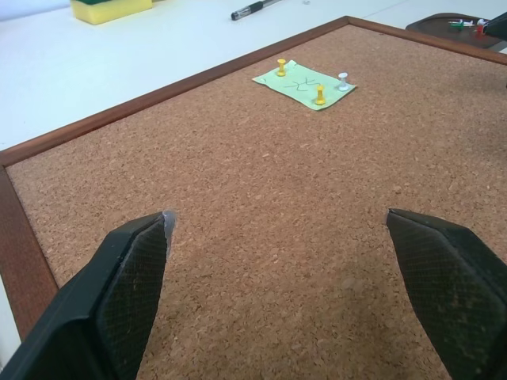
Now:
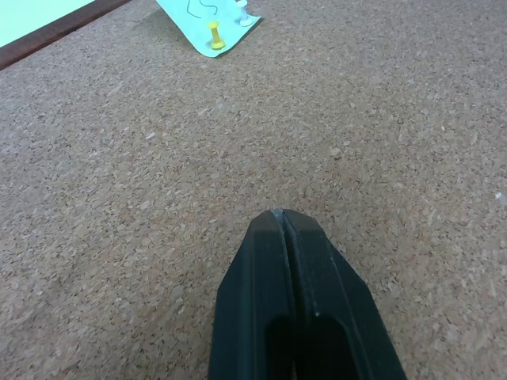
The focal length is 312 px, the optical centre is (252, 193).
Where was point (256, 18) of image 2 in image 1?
[351, 86]
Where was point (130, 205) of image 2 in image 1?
[248, 195]
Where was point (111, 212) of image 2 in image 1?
[236, 197]
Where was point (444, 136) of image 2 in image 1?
[488, 193]
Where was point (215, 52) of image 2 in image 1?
[317, 107]
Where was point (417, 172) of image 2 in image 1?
[458, 213]
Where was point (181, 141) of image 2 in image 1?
[286, 162]
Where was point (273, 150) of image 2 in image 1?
[351, 179]
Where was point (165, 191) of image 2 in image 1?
[272, 191]
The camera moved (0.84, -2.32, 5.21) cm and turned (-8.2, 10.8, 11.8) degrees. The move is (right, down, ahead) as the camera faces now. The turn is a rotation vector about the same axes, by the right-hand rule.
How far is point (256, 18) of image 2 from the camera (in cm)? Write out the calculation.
Same point in image 1: (351, 86)
Lens distortion: small
With the camera's turn undone = (351, 86) rotated by (8.2, -10.8, -11.8) degrees = (265, 25)
Shift in x = 265 - 256 = 9 px, too small to triangulate
Depth by eye ≈ 18.4 cm
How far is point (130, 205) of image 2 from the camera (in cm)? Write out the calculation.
Same point in image 1: (248, 195)
Lens distortion: small
With the camera's turn undone = (248, 195) rotated by (8.2, -10.8, -11.8) degrees = (184, 157)
Shift in x = 184 - 130 = 54 px
Pixels from centre = 184 - 252 = -68 px
Depth = (focal length * move right - pixels from centre * move ahead) / shift = (312 * 0.84 - (-68) * 5.21) / 54 = (262.08 - (-354.28)) / 54 = 616.36 / 54 = 11.4 cm
